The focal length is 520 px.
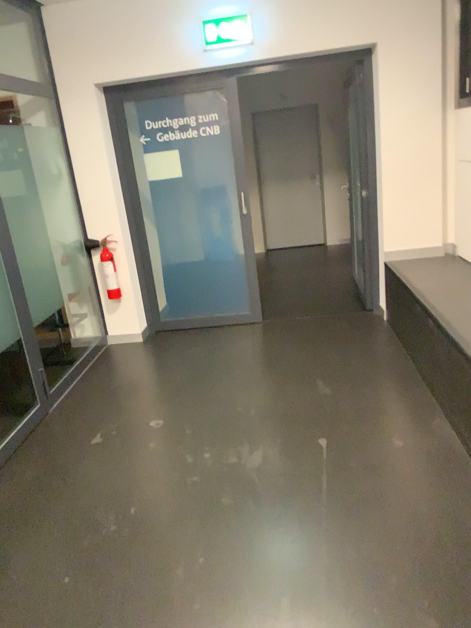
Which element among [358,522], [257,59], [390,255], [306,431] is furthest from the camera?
[390,255]

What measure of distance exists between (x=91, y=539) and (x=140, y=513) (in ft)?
0.75

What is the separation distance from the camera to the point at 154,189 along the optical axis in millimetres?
4309

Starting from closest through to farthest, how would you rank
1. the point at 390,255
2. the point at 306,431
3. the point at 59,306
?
the point at 306,431
the point at 390,255
the point at 59,306

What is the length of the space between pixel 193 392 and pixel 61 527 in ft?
4.26

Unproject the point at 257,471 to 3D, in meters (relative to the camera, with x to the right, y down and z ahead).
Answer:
(0.11, 0.78, 2.47)

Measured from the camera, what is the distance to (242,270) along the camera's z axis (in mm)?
4418

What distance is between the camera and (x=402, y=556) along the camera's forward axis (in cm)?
186

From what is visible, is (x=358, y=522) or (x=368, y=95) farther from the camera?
(x=368, y=95)

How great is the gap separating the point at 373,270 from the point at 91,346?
244cm

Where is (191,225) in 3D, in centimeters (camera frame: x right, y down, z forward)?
(-36, -68, 435)

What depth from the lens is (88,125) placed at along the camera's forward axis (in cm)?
396

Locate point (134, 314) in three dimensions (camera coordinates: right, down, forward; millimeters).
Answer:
(-853, 59, 4453)

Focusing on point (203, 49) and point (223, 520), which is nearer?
point (223, 520)

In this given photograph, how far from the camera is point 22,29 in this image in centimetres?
375

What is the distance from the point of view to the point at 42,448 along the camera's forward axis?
9.49 ft

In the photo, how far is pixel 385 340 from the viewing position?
381 centimetres

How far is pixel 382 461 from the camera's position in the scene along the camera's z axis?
95.3 inches

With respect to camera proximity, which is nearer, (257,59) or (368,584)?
(368,584)

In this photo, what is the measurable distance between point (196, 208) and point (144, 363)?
1346 mm

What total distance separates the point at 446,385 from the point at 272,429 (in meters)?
0.95

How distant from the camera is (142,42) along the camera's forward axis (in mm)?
3799

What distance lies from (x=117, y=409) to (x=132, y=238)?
167 cm
